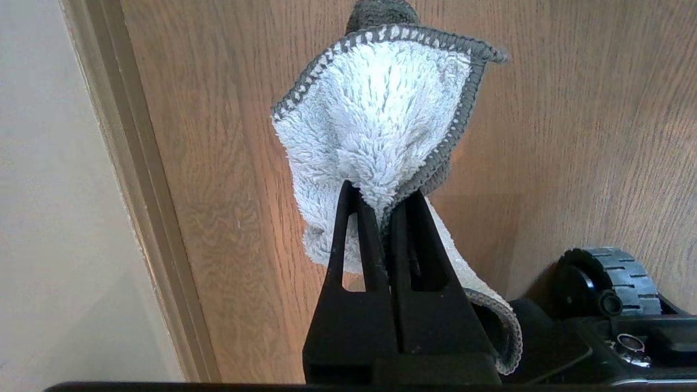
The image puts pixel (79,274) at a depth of 35.3 cm.
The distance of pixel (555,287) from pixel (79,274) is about 62.1 cm.
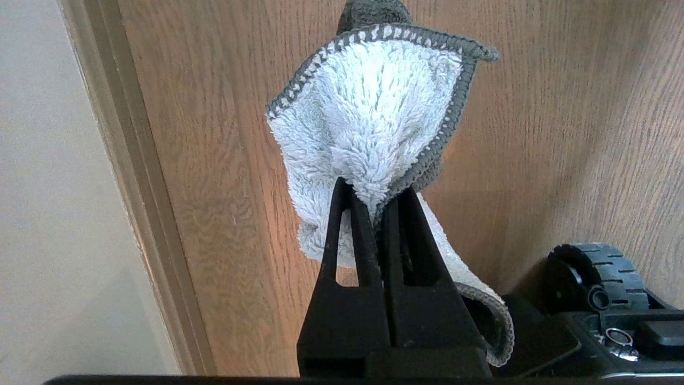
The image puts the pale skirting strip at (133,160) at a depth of 42.0 cm.
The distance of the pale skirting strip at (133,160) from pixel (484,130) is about 45.3 cm.
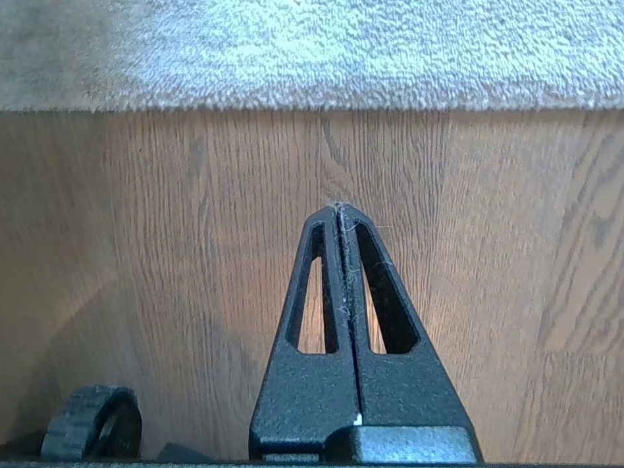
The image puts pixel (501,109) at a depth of 38.5 cm.
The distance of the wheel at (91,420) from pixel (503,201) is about 51.4 cm.
